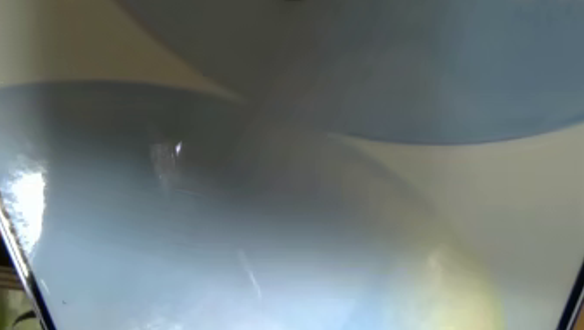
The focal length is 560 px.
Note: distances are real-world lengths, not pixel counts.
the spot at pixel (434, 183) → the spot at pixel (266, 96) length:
22 mm
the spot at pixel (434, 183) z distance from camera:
65 mm
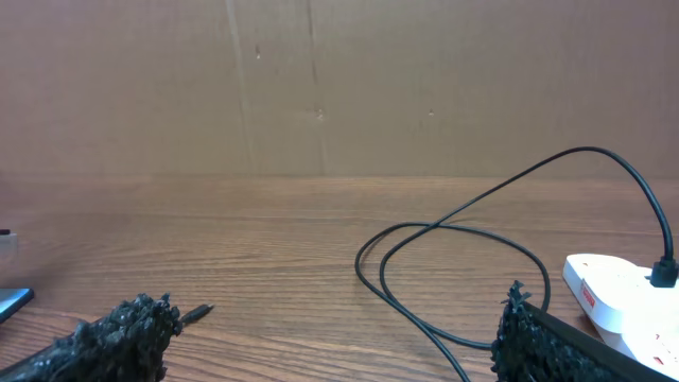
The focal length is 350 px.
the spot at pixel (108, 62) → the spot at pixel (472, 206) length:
710 mm
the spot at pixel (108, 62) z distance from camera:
655 mm
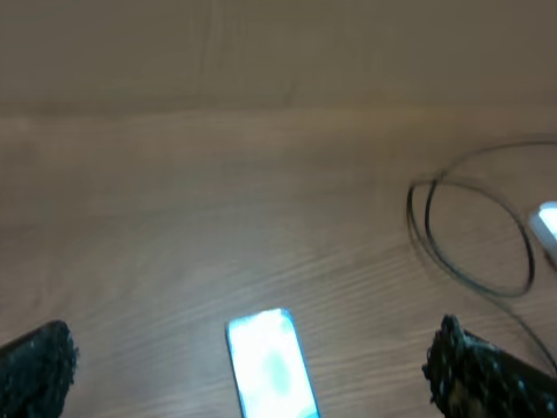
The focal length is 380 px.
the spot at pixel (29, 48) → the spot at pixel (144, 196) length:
210 mm
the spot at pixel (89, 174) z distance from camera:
458 mm
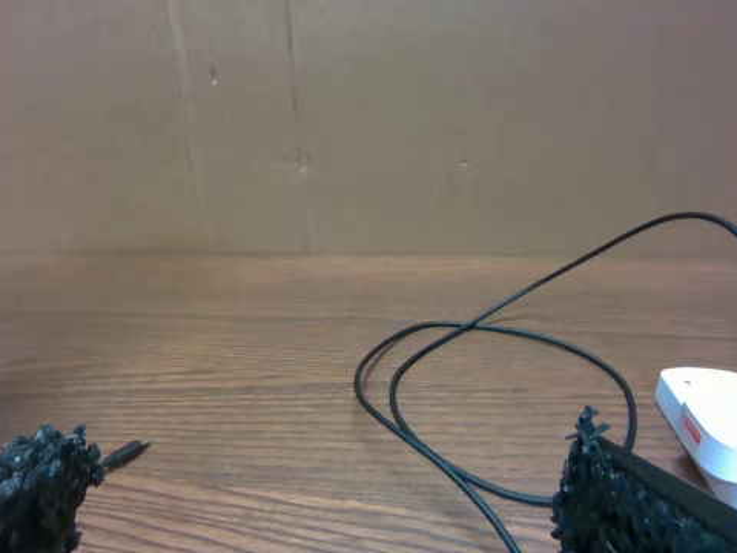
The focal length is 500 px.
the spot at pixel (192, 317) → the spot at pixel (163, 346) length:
55 mm
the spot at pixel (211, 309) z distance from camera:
532 mm
